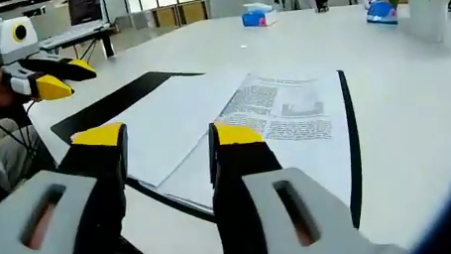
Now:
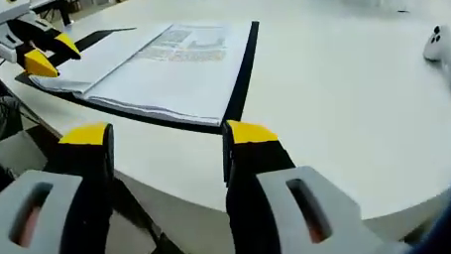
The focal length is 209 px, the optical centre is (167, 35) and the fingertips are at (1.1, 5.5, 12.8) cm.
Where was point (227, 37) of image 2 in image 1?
[324, 98]
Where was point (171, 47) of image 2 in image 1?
[262, 114]
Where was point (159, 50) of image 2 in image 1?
[247, 119]
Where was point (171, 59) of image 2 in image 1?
[269, 135]
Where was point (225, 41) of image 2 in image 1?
[325, 105]
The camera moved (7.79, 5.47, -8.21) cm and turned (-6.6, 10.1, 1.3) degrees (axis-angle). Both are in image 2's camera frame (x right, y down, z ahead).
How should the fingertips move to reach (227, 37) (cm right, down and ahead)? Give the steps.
In image 1: (324, 98)
Lens distortion: too large to triangulate
Depth by eye ~ 36.0 cm
Right of the camera ~ 10.6 cm
Down from the camera ~ 0.4 cm
From the fingertips = (right, down, depth) - fingertips = (10.6, 0.4, 36.0) - (1.1, 5.5, 12.8) = (9.5, -5.1, 23.2) cm
Between the fingers? no
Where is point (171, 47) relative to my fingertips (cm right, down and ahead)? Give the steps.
In image 1: (262, 114)
Lens distortion: too large to triangulate
Depth by eye ~ 37.0 cm
Right of the camera = (x - centre x) * depth / focal length = (171 - 167) * 37.0 / 209 = 0.7 cm
Down from the camera = (y - centre y) * depth / focal length = (47 - 35) * 37.0 / 209 = 2.1 cm
From the fingertips = (right, down, depth) - fingertips = (0.7, 2.1, 37.0) - (1.1, 5.5, 12.8) = (-0.4, -3.4, 24.2) cm
Between the fingers? no
